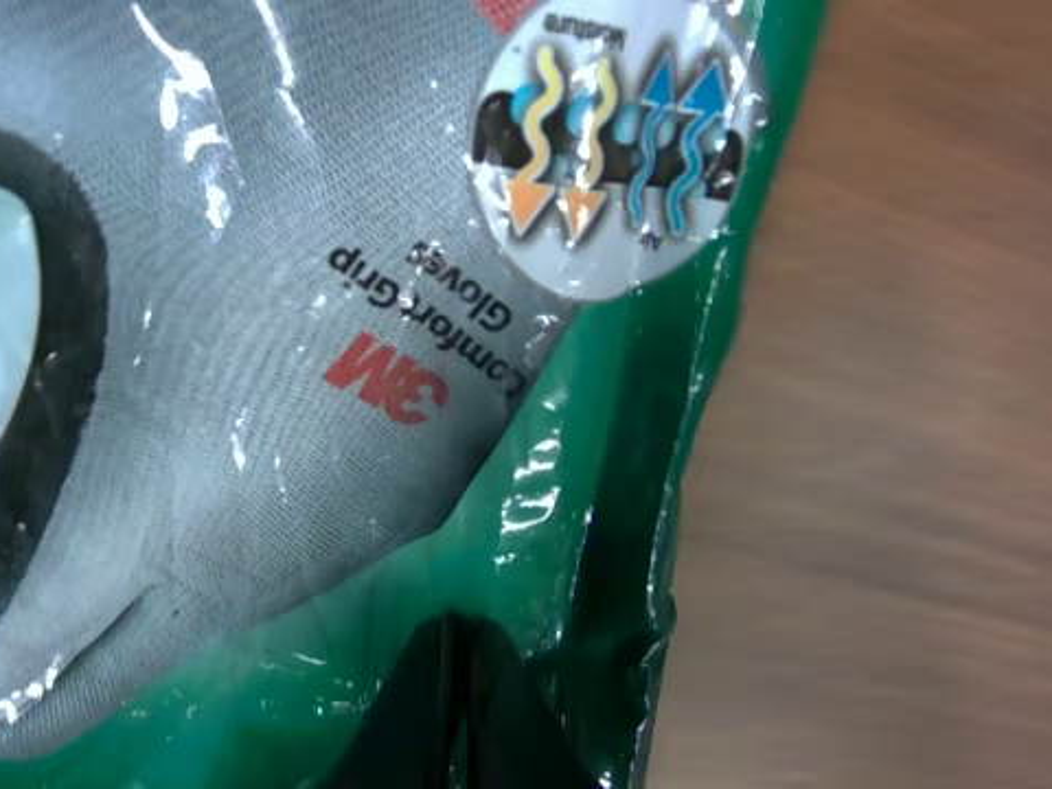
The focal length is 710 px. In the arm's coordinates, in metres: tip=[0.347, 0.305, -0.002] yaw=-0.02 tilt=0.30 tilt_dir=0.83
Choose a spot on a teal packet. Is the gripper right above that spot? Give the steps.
Teal packet: pixel (255, 277)
Going straight down, the gripper lands at: (448, 623)
Gap right in the image: about -0.024 m
Gap up in the image: about 0.050 m
Image right, in the arm's axes = (cos(yaw), sin(yaw)) = (cos(-0.02), sin(-0.02)) = (1.000, -0.020)
Image up, in the arm's axes = (-sin(yaw), cos(yaw)) = (0.020, 1.000)
Move = gap right * image right + gap up * image up = -0.024 * (1.000, -0.020) + 0.050 * (0.020, 1.000) = (-0.023, 0.050) m
New position = tip + move = (0.347, 0.305) + (-0.023, 0.050) = (0.324, 0.355) m
Length of the move = sqrt((-0.023)^2 + 0.050^2) = 0.055 m
Lined up (within 0.02 m)? 0.055 >= 0.02, so no
